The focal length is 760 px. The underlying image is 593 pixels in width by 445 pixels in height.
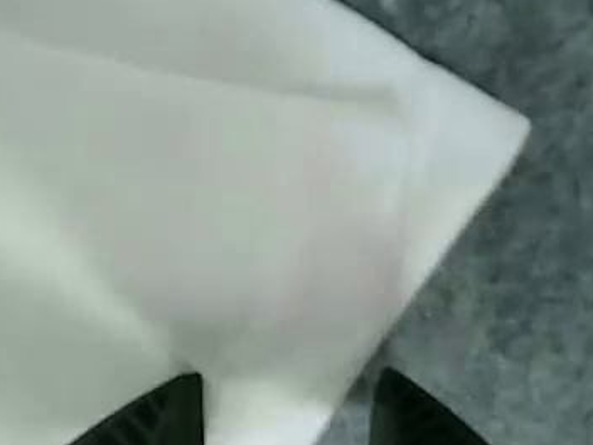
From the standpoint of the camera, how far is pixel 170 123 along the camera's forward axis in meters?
0.106

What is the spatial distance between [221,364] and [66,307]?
0.087 feet

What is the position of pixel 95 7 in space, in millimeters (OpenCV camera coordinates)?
(-26, -28, 99)

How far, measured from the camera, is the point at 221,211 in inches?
4.42

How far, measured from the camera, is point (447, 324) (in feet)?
0.405

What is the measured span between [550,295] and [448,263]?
18 millimetres

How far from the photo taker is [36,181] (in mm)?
108

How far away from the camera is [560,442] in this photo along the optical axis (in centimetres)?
13.5

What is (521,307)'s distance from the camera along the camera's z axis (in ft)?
0.404

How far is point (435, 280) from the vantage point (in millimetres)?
120

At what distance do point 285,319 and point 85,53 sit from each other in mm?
50

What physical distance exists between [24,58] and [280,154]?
0.037 metres

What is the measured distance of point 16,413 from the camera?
0.406 ft

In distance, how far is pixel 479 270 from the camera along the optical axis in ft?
0.393

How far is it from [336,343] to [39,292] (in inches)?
1.88

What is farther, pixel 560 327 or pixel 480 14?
pixel 560 327

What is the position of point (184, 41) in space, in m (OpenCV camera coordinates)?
(-0.015, -0.024, 0.102)

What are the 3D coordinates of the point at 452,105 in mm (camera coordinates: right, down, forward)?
(21, -16, 108)

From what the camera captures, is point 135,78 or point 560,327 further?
point 560,327
